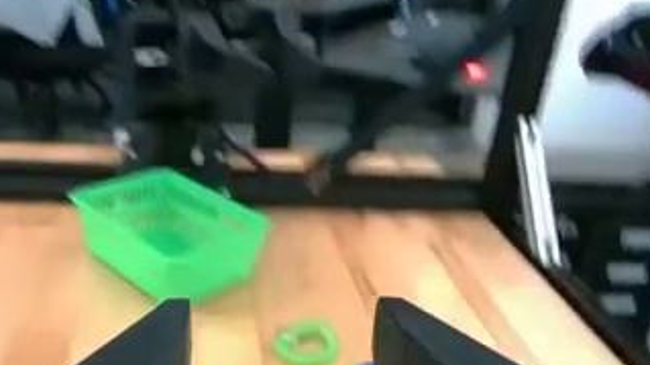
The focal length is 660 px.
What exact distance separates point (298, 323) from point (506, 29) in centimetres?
38.7

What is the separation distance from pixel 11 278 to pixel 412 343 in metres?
0.527

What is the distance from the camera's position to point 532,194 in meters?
0.712

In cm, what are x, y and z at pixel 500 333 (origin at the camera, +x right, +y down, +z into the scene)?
(13.9, 12.3, 55.4)

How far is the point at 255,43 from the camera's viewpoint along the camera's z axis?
21.50 inches

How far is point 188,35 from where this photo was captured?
1.605 feet

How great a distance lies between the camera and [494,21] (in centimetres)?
71.7

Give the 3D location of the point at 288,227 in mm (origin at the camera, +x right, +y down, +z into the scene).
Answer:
(-40, 47, 682)

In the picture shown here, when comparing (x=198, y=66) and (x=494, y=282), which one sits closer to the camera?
(x=198, y=66)

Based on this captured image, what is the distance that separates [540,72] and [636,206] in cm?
21.0

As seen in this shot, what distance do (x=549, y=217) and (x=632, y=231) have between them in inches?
6.40

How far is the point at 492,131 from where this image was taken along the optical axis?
2.466 feet

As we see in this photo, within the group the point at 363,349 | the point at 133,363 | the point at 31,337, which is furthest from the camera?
the point at 363,349

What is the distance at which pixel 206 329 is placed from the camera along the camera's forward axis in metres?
0.502

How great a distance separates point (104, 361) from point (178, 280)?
1.432 ft

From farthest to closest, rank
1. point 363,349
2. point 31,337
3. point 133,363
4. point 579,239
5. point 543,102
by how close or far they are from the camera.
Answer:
point 579,239
point 543,102
point 363,349
point 31,337
point 133,363

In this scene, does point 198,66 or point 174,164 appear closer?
point 198,66

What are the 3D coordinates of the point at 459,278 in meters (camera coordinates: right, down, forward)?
(0.122, 0.089, 0.633)

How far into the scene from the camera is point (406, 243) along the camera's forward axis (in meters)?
0.682

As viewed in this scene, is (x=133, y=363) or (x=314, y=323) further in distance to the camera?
(x=314, y=323)

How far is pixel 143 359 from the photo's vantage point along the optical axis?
75 millimetres

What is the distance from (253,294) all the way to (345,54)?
0.710 m

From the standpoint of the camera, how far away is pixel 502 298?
60.8 cm
